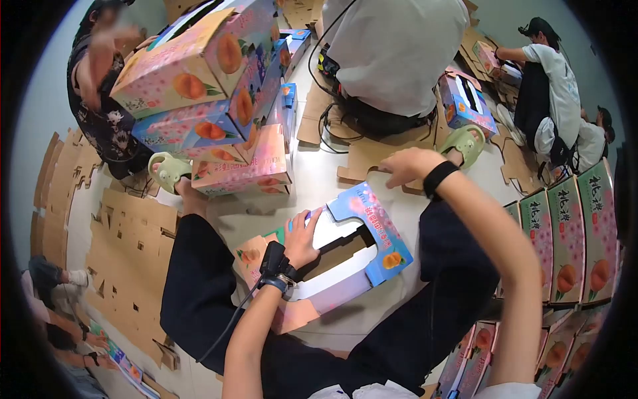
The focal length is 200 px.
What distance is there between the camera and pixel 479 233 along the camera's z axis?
0.196m

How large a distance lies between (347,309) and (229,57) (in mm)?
630

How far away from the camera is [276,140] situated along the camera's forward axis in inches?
17.89

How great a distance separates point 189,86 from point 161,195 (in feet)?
2.047

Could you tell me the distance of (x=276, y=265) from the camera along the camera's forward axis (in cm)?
36.8

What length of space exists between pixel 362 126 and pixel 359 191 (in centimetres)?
26.5

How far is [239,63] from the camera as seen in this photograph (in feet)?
0.806

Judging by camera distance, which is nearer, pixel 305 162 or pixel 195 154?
pixel 195 154

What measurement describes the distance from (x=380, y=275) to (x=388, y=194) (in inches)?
10.75

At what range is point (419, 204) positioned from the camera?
0.601m

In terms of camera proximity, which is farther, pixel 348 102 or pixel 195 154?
pixel 348 102

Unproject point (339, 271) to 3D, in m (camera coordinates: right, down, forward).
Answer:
(0.045, 0.179, 0.456)

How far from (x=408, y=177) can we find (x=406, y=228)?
34.1 centimetres

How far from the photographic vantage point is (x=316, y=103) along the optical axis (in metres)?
0.716

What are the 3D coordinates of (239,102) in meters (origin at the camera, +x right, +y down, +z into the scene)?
(-0.130, -0.149, 0.286)

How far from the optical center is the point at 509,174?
653 mm

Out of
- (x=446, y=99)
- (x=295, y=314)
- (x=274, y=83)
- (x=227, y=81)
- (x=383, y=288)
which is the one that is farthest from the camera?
(x=446, y=99)

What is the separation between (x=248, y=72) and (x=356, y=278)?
49.1 centimetres

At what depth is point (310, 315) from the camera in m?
0.415

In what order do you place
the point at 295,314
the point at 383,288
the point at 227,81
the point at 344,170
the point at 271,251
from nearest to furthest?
the point at 227,81
the point at 271,251
the point at 295,314
the point at 383,288
the point at 344,170

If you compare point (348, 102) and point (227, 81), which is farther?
point (348, 102)

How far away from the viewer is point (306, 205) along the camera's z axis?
0.606 meters

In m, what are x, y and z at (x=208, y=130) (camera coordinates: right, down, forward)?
(-0.186, -0.106, 0.291)
